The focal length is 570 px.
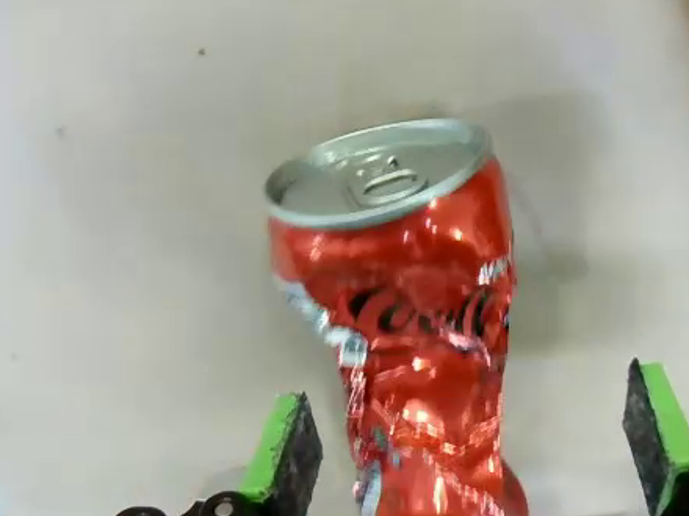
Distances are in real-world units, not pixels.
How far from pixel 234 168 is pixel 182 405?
8.9 cm

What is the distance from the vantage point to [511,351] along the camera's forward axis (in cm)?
16.6

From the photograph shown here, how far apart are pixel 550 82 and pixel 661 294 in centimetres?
7.4

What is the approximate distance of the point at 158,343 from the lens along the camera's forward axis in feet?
0.58

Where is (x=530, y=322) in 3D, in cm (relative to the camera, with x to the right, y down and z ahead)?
(5.5, 1.9, 16.1)

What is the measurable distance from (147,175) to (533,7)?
0.369ft

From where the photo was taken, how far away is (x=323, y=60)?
0.445 ft

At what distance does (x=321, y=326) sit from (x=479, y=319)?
1.37 inches

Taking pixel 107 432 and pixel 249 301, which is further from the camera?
pixel 107 432

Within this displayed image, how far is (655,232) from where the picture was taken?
0.14m

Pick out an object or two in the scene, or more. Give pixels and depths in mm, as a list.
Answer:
- crushed red metal can (409,330): 120 mm

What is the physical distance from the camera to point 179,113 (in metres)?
0.14

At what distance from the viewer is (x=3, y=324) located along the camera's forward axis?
0.18 m

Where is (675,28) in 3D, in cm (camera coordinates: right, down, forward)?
(8.5, -5.9, 12.1)

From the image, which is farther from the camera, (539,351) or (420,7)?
(539,351)

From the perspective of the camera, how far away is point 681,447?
0.306 ft

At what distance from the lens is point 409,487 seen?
14.0 centimetres

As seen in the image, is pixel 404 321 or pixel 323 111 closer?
pixel 404 321
